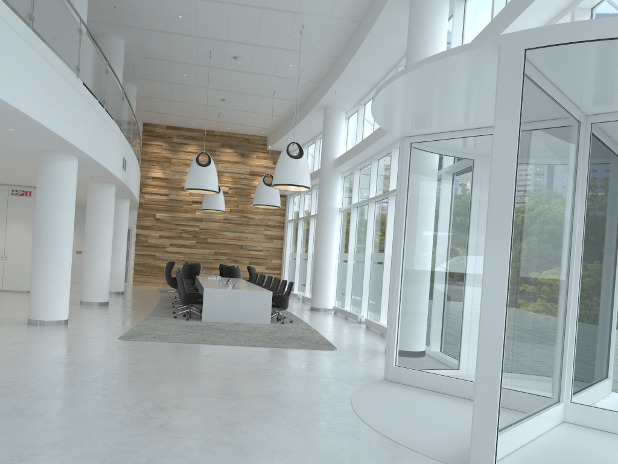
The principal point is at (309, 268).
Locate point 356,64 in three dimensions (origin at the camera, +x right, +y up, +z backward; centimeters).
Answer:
(113, 479, -1258)

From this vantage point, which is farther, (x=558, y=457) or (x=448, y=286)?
(x=448, y=286)

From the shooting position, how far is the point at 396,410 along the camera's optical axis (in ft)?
17.9

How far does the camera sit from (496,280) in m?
3.83

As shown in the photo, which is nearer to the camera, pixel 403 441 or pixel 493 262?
pixel 493 262

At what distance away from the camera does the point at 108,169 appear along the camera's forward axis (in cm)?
1124

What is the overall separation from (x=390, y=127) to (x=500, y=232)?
2966 millimetres

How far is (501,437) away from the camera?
150 inches

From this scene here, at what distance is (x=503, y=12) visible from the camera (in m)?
6.29

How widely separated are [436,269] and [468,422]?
198cm

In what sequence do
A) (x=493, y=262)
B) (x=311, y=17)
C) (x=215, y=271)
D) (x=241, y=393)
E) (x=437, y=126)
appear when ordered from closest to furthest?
(x=493, y=262) → (x=241, y=393) → (x=437, y=126) → (x=311, y=17) → (x=215, y=271)

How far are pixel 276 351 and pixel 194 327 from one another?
272 cm

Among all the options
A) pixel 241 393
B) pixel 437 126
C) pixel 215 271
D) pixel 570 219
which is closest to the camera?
pixel 570 219

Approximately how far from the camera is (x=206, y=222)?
22.6 meters

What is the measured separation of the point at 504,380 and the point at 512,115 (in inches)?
74.1

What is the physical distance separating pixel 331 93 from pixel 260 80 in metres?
2.37

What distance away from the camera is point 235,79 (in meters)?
15.8

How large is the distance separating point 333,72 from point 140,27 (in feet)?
16.0

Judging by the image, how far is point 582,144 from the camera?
11.8 ft

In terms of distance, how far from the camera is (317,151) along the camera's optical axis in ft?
65.5

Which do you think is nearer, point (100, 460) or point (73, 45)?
point (100, 460)

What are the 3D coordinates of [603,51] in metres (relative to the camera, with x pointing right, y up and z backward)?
(1.95, 1.44, -3.54)

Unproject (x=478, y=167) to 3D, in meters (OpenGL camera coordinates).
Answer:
(1.96, 1.18, -6.20)
